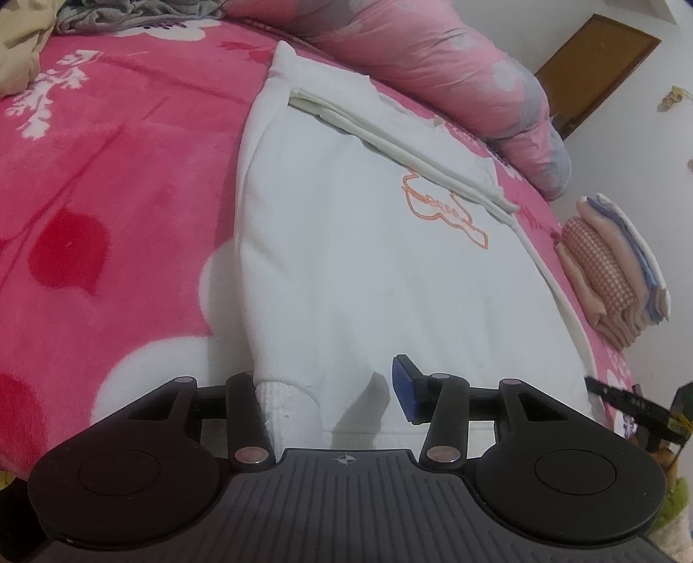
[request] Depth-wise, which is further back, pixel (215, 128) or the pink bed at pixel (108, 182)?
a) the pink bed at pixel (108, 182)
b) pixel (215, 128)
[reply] b) pixel (215, 128)
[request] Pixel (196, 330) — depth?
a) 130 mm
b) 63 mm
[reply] a) 130 mm
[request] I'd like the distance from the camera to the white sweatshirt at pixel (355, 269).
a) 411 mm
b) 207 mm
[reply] b) 207 mm
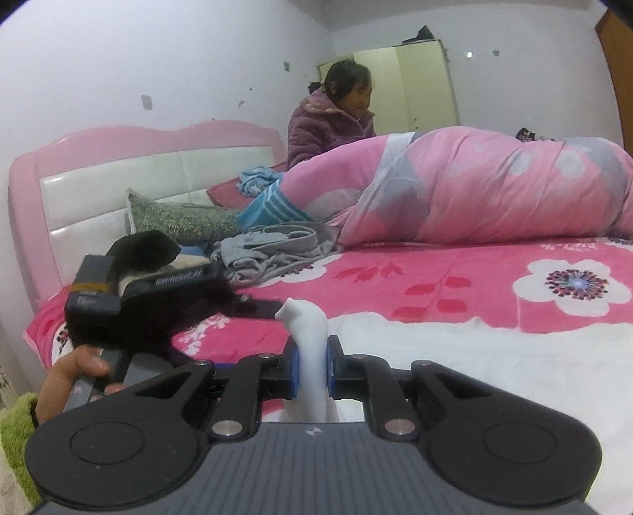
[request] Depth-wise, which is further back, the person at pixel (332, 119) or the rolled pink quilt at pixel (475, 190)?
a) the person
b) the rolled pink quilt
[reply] a) the person
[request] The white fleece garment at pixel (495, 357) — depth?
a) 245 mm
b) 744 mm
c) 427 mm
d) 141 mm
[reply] a) 245 mm
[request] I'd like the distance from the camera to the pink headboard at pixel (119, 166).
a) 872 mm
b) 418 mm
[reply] a) 872 mm
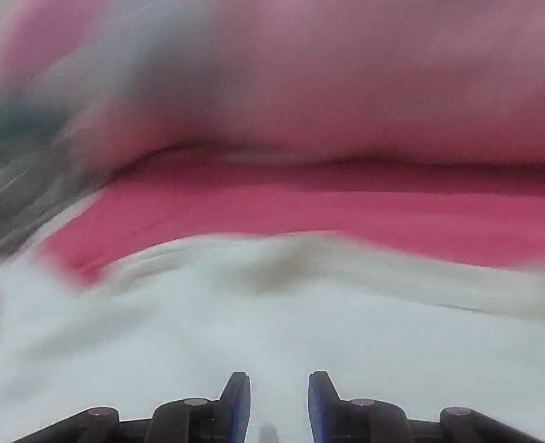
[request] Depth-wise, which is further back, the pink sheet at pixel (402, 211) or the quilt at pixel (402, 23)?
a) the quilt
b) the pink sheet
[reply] b) the pink sheet
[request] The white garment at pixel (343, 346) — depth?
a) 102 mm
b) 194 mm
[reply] b) 194 mm
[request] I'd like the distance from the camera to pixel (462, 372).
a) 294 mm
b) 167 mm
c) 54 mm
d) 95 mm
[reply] b) 167 mm
